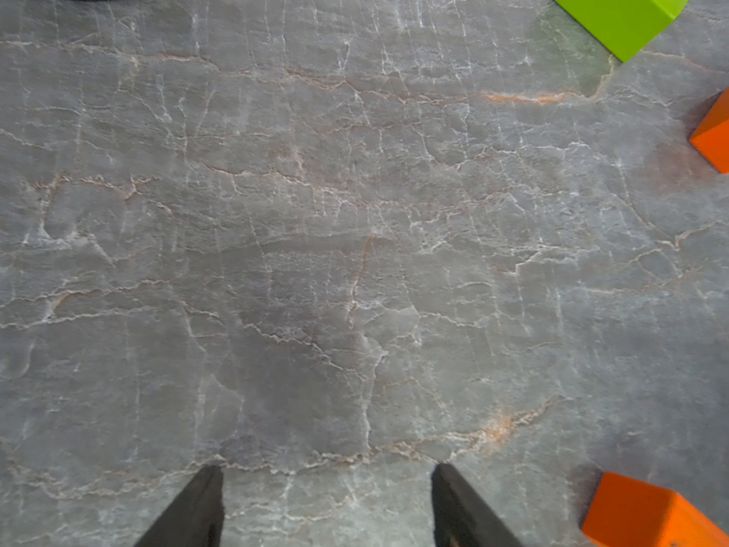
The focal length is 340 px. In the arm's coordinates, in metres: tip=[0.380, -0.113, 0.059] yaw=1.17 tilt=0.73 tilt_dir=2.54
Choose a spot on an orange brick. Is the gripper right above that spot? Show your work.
Orange brick: pixel (645, 527)
Going straight down, the gripper lands at: (300, 453)
Offset right in the image ≈ 0.130 m
Offset up in the image ≈ -0.025 m
Image right, in the arm's axes = (cos(yaw), sin(yaw)) = (cos(1.17), sin(1.17)) = (0.390, 0.921)
Image up, in the arm's axes = (-sin(yaw), cos(yaw)) = (-0.921, 0.390)
Move = offset right × image right + offset up × image up = 0.130 × (0.390, 0.921) + (-0.025) × (-0.921, 0.390) = (0.074, 0.110) m
Target = tip + move = (0.380, -0.113) + (0.074, 0.110) = (0.454, -0.003) m
Distance to move = √(0.074² + 0.110²) = 0.133 m
Lined up (within 0.02 m)? 0.133 ≥ 0.02, so no
